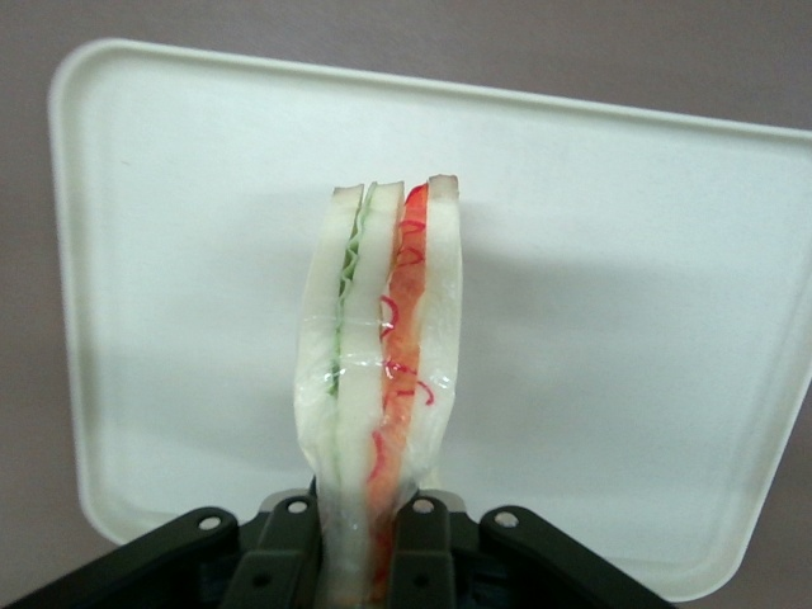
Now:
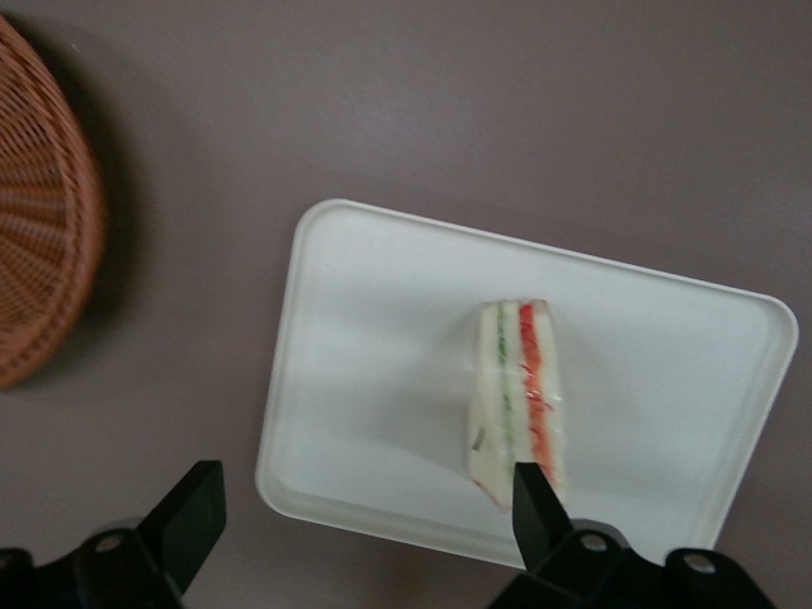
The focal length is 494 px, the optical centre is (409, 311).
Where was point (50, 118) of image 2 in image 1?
out of view
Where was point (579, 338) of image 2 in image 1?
[536, 236]
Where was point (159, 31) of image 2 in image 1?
out of view
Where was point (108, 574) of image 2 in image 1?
on the gripper
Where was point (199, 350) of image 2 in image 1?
out of view
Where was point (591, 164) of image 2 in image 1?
out of view
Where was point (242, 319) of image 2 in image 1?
[13, 265]
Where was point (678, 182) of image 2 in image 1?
out of view
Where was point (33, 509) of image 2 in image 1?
out of view
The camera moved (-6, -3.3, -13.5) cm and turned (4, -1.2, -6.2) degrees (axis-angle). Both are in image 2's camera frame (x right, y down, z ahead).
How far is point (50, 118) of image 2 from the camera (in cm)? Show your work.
Match in image 1: out of view, so can't triangulate
Estimated depth ~ 30.7 cm
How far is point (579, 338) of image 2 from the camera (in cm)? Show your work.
Match in image 1: (536, 236)
Lens distortion: small
Corrected for the turn = (536, 236) rotated by (-4, 1.2, 6.2) degrees = (552, 285)
Parallax in y = 285 - 338 = -53 px
Pixels from centre = 285 - 311 = -26 px
Depth = (focal length * move down - pixels from centre * move ahead) / parallax = (494 * (-3.3) - (-26) * (-13.5)) / (-53) = (-1630.2 - 351) / (-53) = -1981.2 / (-53) = 37.4 cm
